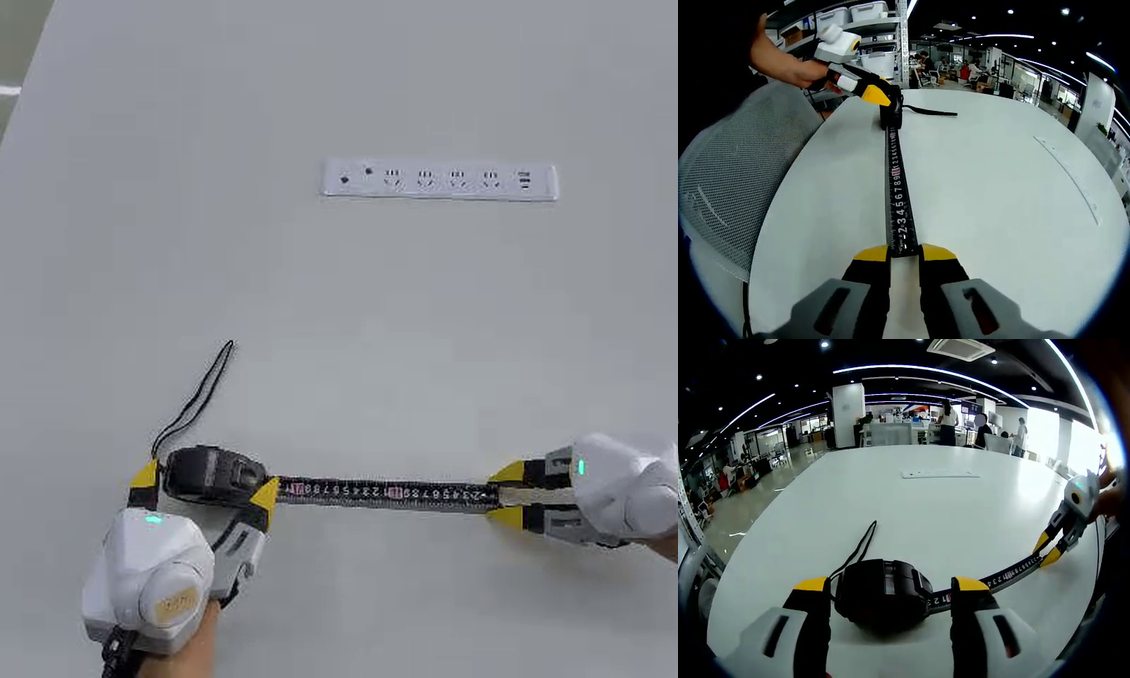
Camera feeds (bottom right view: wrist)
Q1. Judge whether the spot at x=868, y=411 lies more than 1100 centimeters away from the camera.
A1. no

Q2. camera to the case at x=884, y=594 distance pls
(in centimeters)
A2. Maybe 9.4 centimeters.

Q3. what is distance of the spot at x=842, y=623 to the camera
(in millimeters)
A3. It's about 131 millimeters away.

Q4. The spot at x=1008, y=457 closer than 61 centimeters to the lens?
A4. no

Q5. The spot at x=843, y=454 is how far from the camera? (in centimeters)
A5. About 80.6 centimeters.

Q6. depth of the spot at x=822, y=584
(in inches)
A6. 3.3 inches from the camera.

